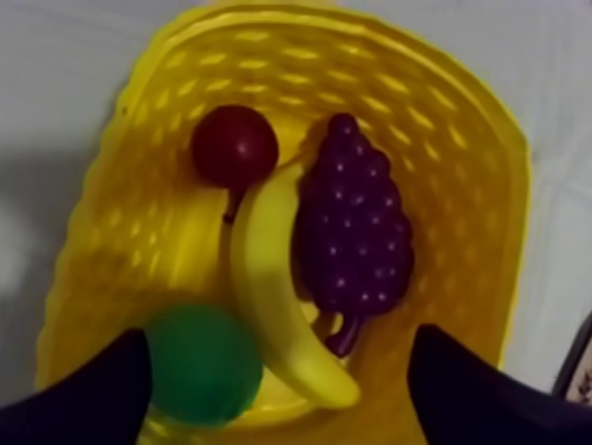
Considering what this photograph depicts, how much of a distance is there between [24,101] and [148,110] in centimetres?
16.4

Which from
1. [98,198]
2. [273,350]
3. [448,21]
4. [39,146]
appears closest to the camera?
[98,198]

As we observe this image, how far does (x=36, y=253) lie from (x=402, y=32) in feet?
0.867

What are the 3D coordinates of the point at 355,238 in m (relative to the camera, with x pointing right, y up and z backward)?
(0.034, -0.009, -0.259)

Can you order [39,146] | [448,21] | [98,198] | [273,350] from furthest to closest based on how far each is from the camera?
[448,21] > [39,146] > [273,350] > [98,198]

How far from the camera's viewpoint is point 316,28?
0.219 meters

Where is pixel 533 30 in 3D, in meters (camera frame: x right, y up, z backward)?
(0.225, 0.180, -0.361)

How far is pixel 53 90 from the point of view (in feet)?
0.963

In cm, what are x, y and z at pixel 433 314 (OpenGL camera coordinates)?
(7.8, -5.1, -24.6)

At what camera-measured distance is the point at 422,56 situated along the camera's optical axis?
0.730ft

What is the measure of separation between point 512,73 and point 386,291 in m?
0.228

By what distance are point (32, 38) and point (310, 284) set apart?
0.286m

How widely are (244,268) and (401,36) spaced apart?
152 mm

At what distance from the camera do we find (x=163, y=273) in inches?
10.46

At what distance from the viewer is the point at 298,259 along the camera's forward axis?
0.874ft

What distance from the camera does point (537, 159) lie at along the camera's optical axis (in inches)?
13.06

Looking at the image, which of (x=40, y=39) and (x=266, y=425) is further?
(x=40, y=39)

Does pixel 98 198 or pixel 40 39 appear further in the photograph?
pixel 40 39

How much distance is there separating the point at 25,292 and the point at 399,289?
0.798 feet

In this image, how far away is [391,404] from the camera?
0.785 feet

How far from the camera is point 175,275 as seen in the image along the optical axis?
274mm

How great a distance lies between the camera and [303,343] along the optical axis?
0.819 ft

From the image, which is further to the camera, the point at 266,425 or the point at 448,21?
the point at 448,21
